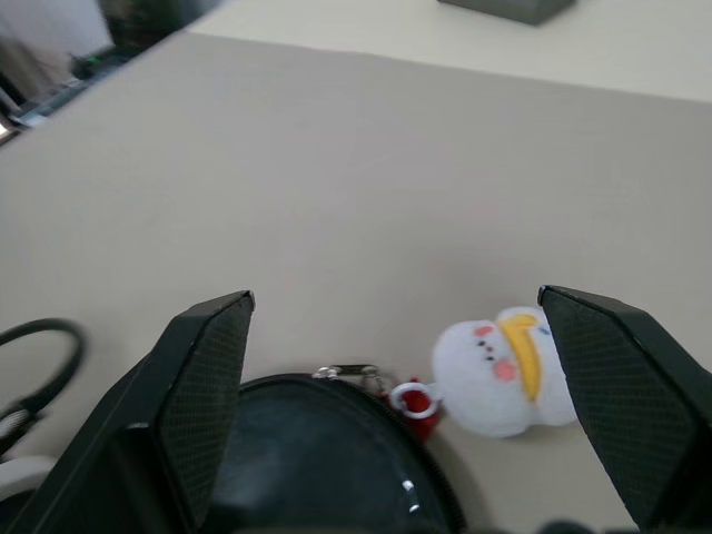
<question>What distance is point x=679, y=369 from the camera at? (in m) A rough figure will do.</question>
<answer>0.07 m</answer>
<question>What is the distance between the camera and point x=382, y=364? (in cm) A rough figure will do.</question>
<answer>24 cm</answer>
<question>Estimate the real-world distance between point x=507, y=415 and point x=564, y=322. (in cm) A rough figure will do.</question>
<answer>12 cm</answer>
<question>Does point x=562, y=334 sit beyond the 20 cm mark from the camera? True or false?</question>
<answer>False</answer>
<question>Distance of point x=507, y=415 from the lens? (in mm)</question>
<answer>196 mm</answer>
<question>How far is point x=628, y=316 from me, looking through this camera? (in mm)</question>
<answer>77 mm</answer>
